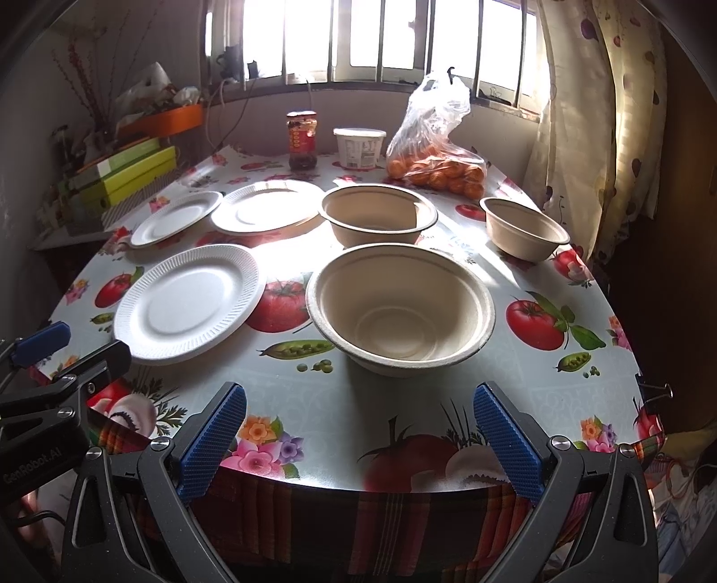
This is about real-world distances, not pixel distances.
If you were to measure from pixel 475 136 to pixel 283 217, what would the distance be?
64.7cm

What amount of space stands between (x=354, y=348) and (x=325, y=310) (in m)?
0.048

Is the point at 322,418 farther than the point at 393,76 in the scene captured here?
No

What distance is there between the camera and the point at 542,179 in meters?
0.613

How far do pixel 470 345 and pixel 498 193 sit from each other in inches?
19.04

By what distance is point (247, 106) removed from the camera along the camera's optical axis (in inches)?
25.13

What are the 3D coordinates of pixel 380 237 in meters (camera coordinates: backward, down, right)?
(-0.247, -0.061, 0.020)

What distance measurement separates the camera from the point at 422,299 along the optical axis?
23.3 centimetres

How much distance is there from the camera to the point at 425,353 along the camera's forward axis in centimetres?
20.5

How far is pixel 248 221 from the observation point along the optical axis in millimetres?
358

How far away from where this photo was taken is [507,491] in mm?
122

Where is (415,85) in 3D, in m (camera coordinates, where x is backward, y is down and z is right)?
(-0.606, -0.643, 0.168)

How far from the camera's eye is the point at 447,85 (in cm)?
36.1

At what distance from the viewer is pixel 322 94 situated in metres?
0.626

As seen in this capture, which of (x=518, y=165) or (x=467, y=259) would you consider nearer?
(x=467, y=259)

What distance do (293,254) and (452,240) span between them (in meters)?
0.202

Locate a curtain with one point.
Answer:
(582, 112)
